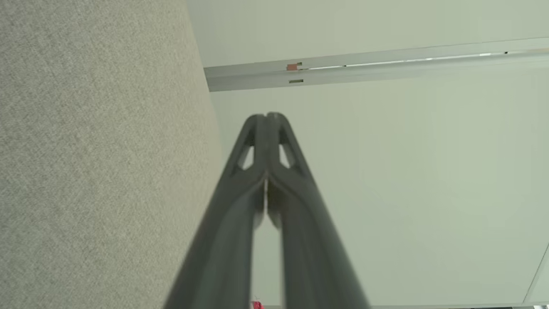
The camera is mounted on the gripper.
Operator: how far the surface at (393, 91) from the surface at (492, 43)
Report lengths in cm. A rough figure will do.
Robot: approximately 22 cm
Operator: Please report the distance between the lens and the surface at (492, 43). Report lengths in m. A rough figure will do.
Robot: approximately 0.73 m
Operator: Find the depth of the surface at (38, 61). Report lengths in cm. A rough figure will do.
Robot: approximately 18 cm
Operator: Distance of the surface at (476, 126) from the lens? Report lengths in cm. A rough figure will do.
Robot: approximately 87 cm
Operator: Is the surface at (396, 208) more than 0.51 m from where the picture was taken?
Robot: yes
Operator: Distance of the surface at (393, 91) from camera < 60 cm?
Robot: no
